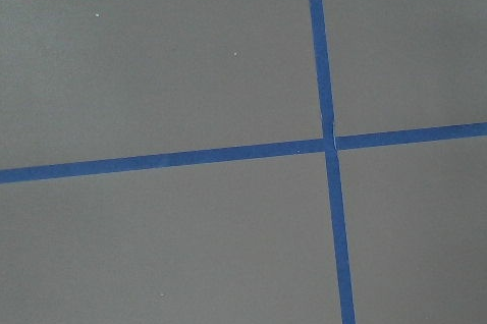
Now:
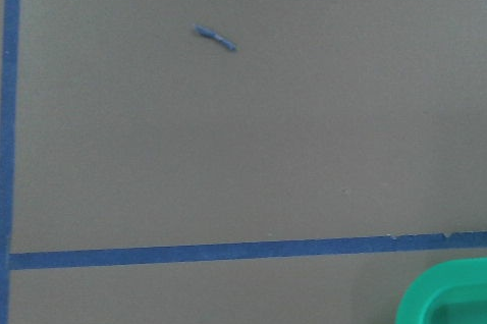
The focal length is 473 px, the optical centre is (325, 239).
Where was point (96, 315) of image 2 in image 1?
[408, 182]
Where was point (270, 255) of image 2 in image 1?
out of view
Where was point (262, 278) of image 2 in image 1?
out of view
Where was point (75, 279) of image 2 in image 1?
[389, 155]
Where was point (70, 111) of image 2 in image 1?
[371, 16]
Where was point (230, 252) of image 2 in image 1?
out of view
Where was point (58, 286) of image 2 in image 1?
[376, 161]
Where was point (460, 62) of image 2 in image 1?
out of view
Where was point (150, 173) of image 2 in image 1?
[440, 66]
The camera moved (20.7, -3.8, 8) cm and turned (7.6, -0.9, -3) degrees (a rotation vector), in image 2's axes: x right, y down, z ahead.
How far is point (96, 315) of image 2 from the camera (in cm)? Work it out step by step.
Same point in image 1: (408, 182)
Lens distortion: small
With the camera's turn undone = (408, 182) rotated by (-7.6, 0.9, 3) degrees = (416, 250)
Shift in x = 416 - 96 = 320 px
Pixels from centre = 416 - 325 = 91 px
Depth = (focal length * move right - pixels from centre * move ahead) / shift = (473 * 20.7 - 91 * 8) / 320 = (9791.1 - 728) / 320 = 9063.1 / 320 = 28.3 cm
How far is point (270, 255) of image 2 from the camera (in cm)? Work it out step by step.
Same point in image 1: out of view, so can't triangulate
Depth ~ 28.9 cm
